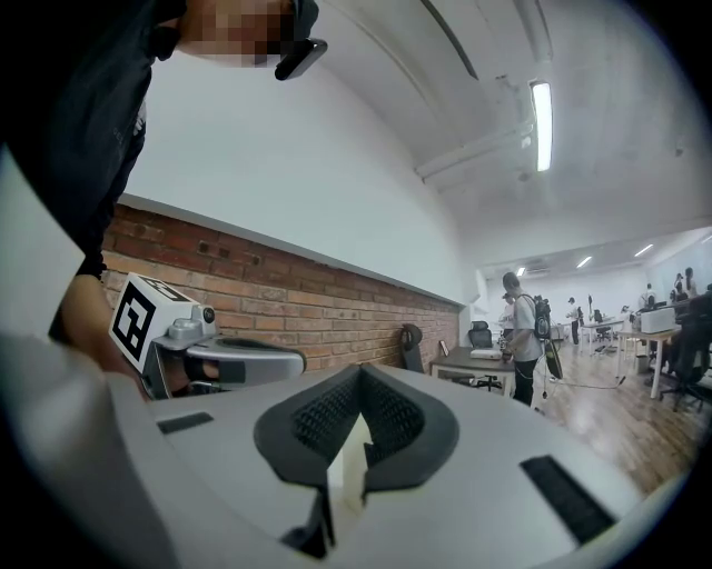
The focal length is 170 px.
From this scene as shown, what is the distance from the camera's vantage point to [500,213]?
2.325 meters

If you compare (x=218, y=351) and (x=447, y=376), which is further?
(x=447, y=376)

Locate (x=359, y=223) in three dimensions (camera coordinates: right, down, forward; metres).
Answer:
(-0.001, -0.304, 0.844)

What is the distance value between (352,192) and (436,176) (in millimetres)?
1481

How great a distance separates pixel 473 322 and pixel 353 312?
101.35 inches

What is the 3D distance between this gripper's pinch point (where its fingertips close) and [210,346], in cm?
13.0

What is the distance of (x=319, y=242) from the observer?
653 mm

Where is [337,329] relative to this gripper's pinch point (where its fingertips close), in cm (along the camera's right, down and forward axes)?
(-10.5, 18.2, 71.6)

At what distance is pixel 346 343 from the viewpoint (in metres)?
0.851

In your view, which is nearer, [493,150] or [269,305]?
[269,305]

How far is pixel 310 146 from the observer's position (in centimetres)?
66.8

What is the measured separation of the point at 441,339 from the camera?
1.875 m

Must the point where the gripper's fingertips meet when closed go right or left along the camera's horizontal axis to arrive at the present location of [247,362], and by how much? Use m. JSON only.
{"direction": "left", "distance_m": 0.089}

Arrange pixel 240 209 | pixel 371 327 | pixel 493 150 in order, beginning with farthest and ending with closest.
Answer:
pixel 493 150, pixel 371 327, pixel 240 209

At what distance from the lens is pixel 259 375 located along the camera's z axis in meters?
0.125

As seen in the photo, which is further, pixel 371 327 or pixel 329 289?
pixel 371 327

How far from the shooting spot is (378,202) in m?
1.005

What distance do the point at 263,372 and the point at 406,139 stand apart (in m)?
2.371

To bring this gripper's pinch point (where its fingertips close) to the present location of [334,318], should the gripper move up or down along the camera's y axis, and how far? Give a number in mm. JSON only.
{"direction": "down", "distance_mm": 125}

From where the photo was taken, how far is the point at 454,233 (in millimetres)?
2547

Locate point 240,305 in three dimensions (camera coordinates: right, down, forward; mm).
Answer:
(-426, 80, 527)

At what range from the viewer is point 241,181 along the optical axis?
1.465 ft

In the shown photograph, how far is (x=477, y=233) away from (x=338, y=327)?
3.090 m

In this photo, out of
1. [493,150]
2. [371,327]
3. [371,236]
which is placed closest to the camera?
[371,236]

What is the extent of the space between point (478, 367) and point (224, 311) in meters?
1.830

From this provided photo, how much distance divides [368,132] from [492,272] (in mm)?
4601

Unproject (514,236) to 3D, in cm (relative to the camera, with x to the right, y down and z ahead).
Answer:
(257.2, -77.6, 217.2)
